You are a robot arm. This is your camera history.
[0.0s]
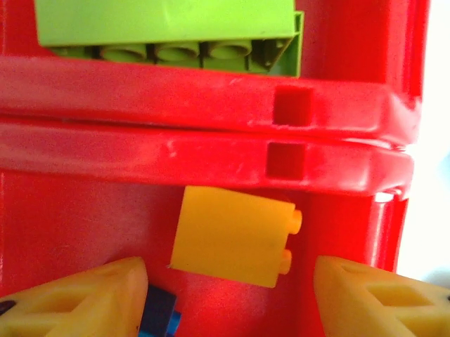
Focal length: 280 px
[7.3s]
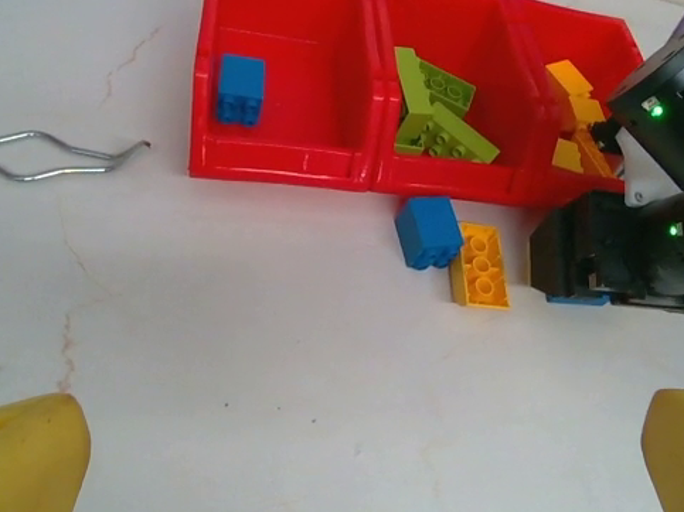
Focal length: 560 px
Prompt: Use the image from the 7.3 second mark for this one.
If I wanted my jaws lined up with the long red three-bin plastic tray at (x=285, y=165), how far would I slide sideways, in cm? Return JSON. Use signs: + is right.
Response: {"right_cm": -4.9}

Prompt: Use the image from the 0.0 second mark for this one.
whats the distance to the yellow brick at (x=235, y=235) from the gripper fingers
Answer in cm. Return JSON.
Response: {"value_cm": 1.7}

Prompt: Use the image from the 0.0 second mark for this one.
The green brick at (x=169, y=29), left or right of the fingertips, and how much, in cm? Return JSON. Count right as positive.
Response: {"right_cm": -1.5}

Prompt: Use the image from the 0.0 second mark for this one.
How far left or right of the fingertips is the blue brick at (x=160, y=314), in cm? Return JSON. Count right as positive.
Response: {"right_cm": -2.9}

